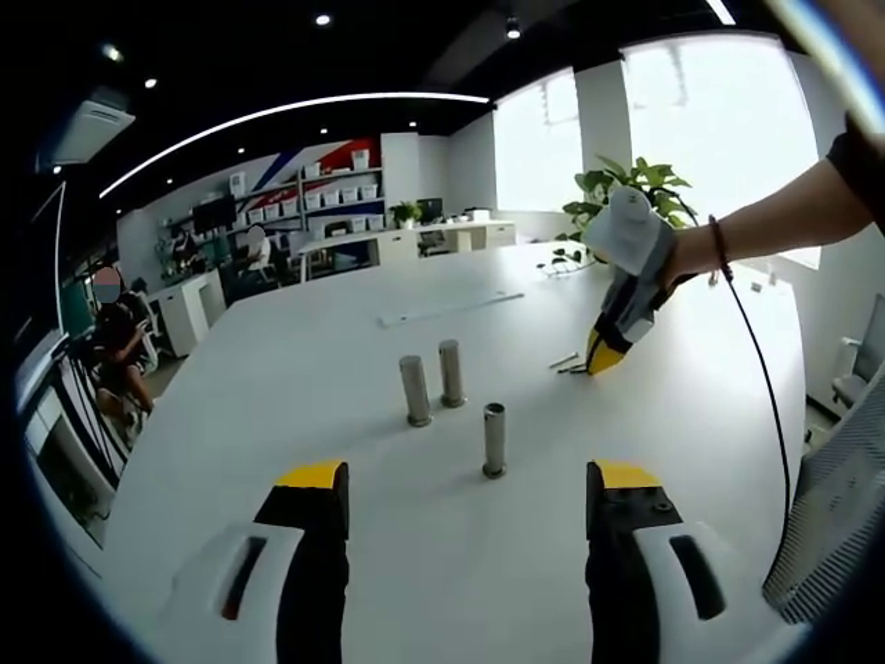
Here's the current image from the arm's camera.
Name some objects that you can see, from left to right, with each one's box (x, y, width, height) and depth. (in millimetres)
white storage bin: [264, 203, 17, 17], 3990 mm
white storage bin: [322, 190, 18, 18], 4384 mm
white storage bin: [340, 187, 18, 16], 4518 mm
white storage bin: [351, 149, 18, 23], 4416 mm
white storage bin: [365, 214, 19, 17], 4860 mm
green potted plant: [390, 202, 32, 26], 3234 mm
metal cylinder: [400, 356, 31, 71], 238 mm
black monitor: [416, 198, 28, 25], 3663 mm
metal cylinder: [438, 339, 28, 69], 282 mm
metal cylinder: [483, 403, 23, 76], 179 mm
green potted plant: [552, 155, 138, 109], 589 mm

